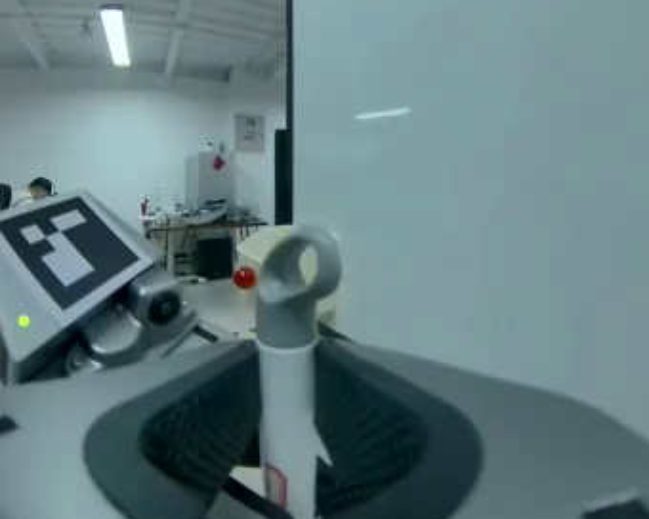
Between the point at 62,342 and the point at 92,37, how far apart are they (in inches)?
156.90

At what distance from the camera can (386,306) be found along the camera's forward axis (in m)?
0.347

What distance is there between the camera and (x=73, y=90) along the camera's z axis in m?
2.501

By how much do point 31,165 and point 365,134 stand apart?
4495 mm

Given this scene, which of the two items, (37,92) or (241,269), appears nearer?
(241,269)

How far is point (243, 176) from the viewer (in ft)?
12.603

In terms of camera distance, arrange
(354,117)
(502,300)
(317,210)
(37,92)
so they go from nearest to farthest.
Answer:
(502,300), (354,117), (317,210), (37,92)

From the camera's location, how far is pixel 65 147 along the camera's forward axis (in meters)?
2.661

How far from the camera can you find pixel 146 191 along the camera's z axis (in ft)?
10.917

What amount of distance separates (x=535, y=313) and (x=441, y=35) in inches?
10.59

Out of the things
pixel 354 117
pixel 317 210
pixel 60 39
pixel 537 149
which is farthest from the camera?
pixel 60 39

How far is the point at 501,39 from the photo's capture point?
7.18 inches

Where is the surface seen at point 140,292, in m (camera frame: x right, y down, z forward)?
(-0.084, 0.019, 0.119)

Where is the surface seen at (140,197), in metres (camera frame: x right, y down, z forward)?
(-2.463, -0.741, 3.311)

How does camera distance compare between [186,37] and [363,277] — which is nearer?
[363,277]

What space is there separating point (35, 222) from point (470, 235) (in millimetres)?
311

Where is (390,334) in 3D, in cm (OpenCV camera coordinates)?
(7.8, 9.1, 34.8)

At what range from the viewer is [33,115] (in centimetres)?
230.3

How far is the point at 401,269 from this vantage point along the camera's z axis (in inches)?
12.66

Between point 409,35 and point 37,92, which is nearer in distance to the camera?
point 409,35

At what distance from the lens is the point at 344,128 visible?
1.141 ft

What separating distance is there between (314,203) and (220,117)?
3967 millimetres

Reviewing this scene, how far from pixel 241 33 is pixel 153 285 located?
3616 mm
